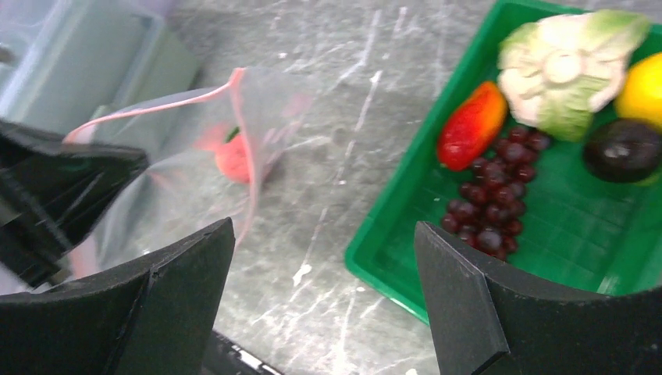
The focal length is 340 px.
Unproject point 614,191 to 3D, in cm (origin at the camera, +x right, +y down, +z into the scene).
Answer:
(29.5, 0.5, 35.6)

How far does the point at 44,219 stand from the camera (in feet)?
0.568

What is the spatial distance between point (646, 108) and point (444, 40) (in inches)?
9.85

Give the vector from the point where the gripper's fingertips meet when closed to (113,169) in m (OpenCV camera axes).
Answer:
(-0.139, -0.030, 0.068)

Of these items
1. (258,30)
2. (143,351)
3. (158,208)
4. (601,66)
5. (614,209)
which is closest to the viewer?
(143,351)

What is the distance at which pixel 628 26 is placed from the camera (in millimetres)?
326

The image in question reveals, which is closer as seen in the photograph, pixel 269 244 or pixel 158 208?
pixel 269 244

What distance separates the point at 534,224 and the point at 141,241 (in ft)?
1.899

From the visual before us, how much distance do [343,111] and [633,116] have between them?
333mm

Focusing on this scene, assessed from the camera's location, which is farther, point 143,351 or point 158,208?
point 158,208

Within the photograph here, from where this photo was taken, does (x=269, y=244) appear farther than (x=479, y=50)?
Yes

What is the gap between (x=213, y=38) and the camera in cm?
64.4

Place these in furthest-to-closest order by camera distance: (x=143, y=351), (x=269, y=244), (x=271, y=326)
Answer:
(x=269, y=244) > (x=271, y=326) > (x=143, y=351)

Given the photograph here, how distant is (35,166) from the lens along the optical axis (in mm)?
168

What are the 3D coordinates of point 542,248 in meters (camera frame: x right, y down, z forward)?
(0.222, 0.068, 0.364)

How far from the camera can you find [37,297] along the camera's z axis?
2.52 inches

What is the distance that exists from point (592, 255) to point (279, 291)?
36.5cm

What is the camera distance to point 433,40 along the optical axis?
0.483 metres

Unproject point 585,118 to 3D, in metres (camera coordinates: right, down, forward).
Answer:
(0.256, -0.070, 0.346)

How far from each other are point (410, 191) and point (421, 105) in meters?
0.128

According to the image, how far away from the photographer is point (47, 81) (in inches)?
17.27

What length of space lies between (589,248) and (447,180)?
0.525 feet

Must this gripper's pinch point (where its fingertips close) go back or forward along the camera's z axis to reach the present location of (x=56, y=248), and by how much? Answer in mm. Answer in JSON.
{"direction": "forward", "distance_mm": 33}

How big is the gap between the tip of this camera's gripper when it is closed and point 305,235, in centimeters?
32.1

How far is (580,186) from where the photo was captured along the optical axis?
36.8 cm

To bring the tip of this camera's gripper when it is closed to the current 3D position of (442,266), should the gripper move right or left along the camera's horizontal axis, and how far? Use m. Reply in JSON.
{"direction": "right", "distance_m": 0.040}

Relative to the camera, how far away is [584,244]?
1.155ft
